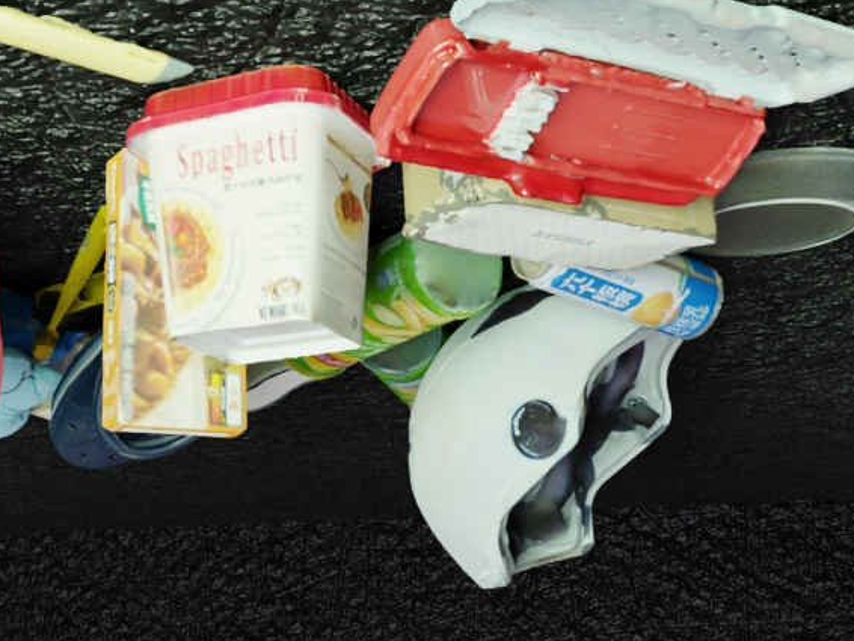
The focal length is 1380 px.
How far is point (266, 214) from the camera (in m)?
0.635
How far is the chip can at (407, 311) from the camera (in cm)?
94.7
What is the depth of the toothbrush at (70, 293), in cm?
92.3
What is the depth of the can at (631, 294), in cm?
89.1
